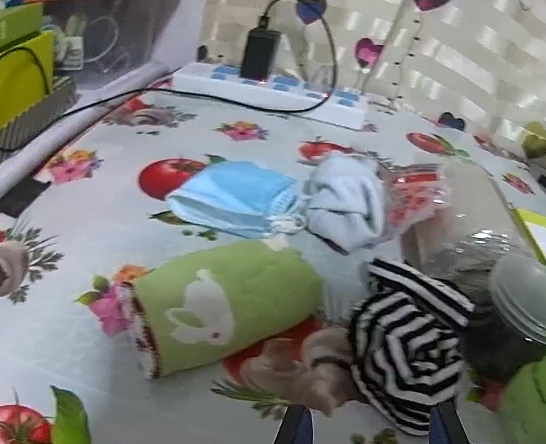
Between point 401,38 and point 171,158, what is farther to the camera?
point 401,38

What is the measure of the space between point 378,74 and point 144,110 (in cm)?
34.7

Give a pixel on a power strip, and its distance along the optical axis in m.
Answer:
(271, 89), 0.494 m

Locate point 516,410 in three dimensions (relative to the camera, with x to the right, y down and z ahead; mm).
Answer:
(133, 101, 174)

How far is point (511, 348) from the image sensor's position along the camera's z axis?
0.20 metres

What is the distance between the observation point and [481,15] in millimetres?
467

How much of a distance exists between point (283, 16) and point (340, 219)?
0.40 m

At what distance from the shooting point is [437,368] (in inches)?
7.44

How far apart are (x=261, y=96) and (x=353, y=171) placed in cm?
24.4

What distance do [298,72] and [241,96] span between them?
155 mm

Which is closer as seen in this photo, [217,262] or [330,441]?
[330,441]

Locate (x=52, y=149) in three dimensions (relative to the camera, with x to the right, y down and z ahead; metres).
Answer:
(-0.230, -0.085, 0.369)

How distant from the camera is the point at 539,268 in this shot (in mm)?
223

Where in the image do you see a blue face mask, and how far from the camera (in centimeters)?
[232, 197], 28.8 centimeters

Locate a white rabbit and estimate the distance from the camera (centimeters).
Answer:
[224,312], 20.2 centimeters

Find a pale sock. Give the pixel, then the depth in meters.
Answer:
[349, 200], 0.285 meters

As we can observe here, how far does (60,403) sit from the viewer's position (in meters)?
0.17

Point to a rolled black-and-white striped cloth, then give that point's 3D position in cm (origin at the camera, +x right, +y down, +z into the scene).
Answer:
[407, 350], at (6.8, 6.5, 19.0)

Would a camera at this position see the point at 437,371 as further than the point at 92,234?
No

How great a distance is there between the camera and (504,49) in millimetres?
490

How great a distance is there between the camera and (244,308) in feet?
0.68

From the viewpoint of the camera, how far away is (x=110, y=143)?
0.38 m
